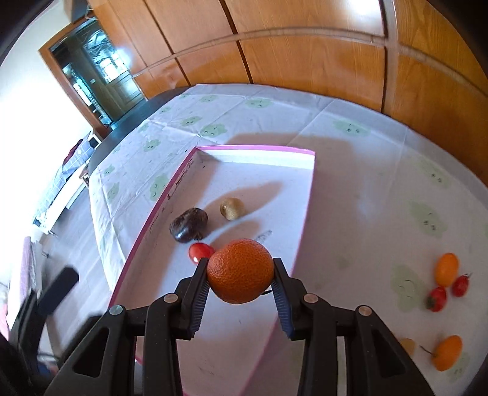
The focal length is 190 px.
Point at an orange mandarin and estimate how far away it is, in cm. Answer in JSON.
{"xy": [240, 275], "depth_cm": 9.2}
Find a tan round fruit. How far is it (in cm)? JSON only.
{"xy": [232, 208], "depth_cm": 20.4}
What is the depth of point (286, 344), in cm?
14.1
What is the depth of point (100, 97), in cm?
257.2
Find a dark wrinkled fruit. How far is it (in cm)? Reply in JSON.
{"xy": [189, 224], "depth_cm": 19.9}
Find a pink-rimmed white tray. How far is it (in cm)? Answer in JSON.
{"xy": [252, 148], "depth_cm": 24.3}
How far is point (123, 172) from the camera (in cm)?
39.8
